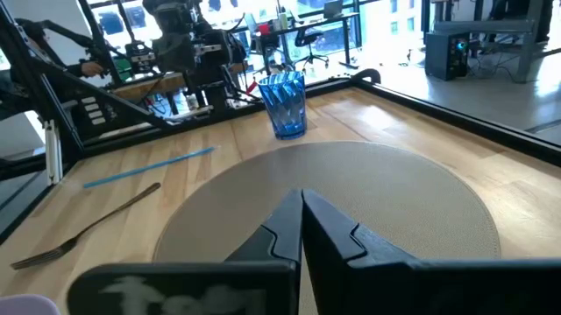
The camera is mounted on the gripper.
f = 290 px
Q1. By how much, and which way, is the dark fork off to the side of the gripper? (Unit: inches) Roughly is fine.
A1. left 12

Q2. How far ahead of the fingertips, along the gripper's axis, is the dark fork? (Unit: inches) Roughly is fine. Number only.
A2. 8

Q3. To aim straight at the dark fork, how far up or down in the gripper's own frame should the gripper travel? (Unit: inches) Roughly is fine.
A3. down 8

